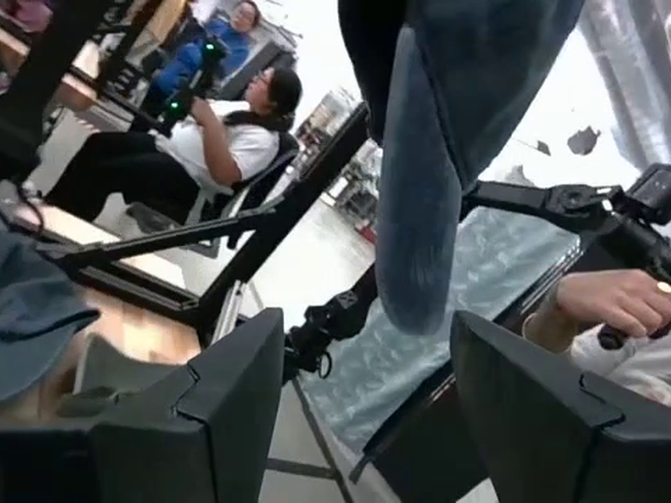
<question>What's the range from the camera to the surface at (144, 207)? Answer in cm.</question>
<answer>227.5 cm</answer>
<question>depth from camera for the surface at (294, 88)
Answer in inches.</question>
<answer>89.4 in</answer>
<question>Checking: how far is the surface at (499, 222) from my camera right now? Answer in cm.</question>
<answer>248.0 cm</answer>
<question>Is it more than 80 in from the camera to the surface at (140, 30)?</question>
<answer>no</answer>
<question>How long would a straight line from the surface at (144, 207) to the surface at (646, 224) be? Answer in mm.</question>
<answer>2147 mm</answer>
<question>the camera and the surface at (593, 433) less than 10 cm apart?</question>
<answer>yes</answer>
